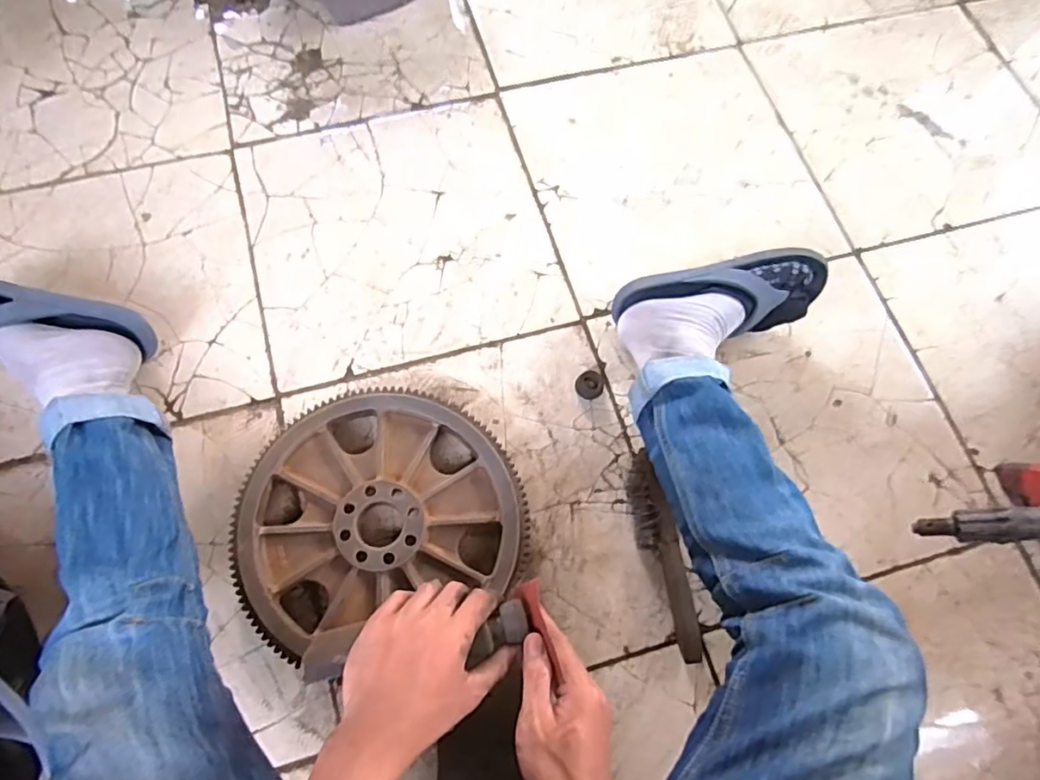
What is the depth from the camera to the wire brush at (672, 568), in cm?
69.3
